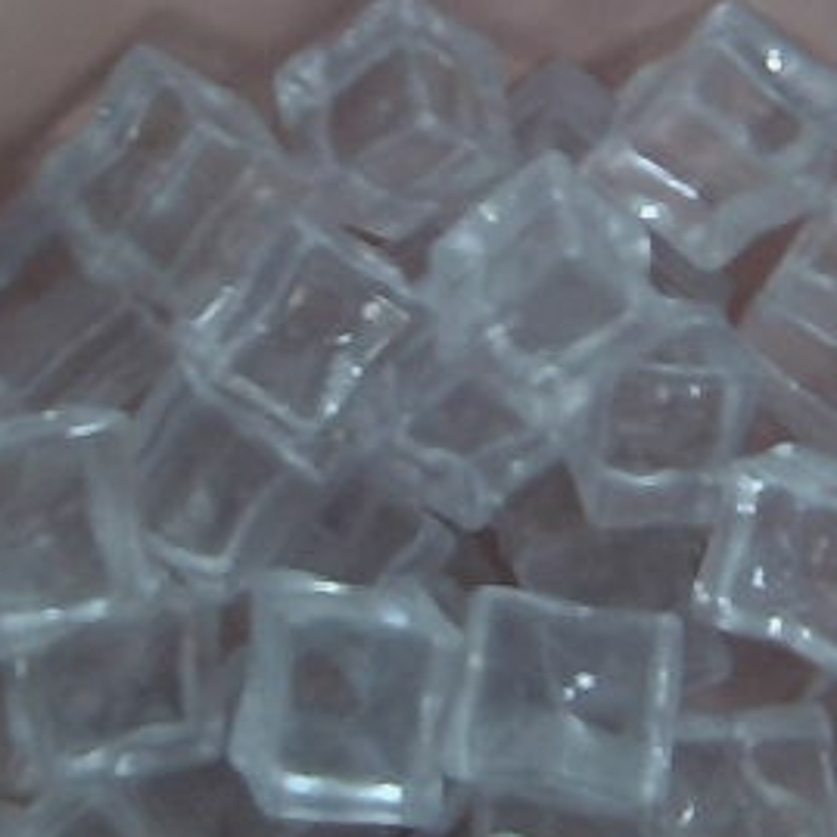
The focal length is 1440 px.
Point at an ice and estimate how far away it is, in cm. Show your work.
Pixel: (723, 144)
Opposite edges: (650, 228), (798, 47)
Span in pixels = sqrt((798 - 650)^2 + (228 - 47)^2) = 234 px
Real span ≈ 2.8 cm
Depth = focal length * real span / span in pixels = 1440 * 2.8 / 234 = 17.2 cm
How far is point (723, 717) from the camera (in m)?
0.176
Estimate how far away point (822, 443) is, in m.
0.178
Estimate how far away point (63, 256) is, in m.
0.176
